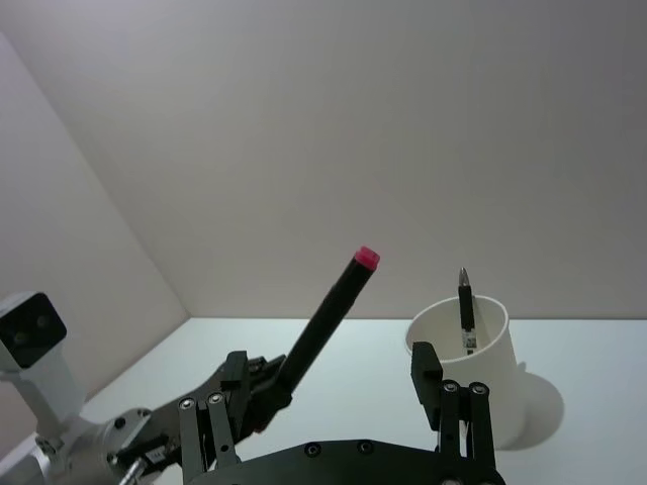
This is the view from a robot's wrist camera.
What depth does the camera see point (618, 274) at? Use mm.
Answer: 379 millimetres.
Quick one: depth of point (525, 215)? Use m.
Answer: 0.399 metres.
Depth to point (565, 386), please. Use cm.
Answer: 36.6 centimetres.
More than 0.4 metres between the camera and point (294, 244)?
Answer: Yes.
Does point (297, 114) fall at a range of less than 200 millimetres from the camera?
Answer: No.
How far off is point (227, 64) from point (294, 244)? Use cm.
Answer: 27.4 centimetres.
